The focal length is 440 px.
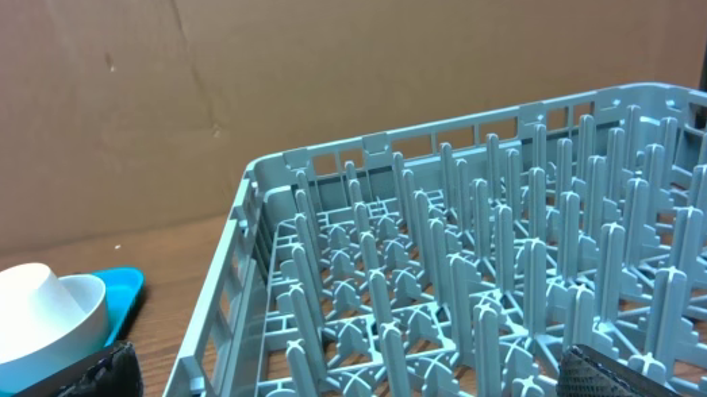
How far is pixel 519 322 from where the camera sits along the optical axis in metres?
0.338

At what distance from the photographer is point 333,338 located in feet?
1.182

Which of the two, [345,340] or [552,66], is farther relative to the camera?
[552,66]

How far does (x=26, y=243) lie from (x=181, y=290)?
0.337 meters

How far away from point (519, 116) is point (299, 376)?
381 mm

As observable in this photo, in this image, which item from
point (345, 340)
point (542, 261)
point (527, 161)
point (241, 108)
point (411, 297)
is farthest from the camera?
point (241, 108)

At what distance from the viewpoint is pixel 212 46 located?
53.9 centimetres

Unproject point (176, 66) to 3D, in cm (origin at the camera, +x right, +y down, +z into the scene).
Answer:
(-22.1, -16.4, 54.5)

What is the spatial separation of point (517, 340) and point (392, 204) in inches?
9.71

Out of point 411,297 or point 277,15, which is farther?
point 277,15

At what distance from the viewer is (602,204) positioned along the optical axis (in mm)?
400

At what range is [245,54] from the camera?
0.547m

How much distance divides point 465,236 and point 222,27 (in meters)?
0.377

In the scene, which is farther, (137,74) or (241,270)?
(137,74)

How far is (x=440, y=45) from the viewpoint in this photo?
0.564m

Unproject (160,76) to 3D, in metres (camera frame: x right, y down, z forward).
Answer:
(-0.243, -0.154, 0.548)

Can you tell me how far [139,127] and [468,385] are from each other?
0.504 m

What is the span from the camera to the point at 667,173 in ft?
1.512

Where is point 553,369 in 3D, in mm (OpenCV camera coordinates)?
(135, 116, 295)

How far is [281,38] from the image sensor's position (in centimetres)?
54.2

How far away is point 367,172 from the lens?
1.728 ft

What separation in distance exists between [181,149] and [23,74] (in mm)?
203

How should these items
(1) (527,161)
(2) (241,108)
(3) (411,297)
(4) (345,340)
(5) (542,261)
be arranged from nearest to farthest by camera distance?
(5) (542,261), (4) (345,340), (3) (411,297), (1) (527,161), (2) (241,108)
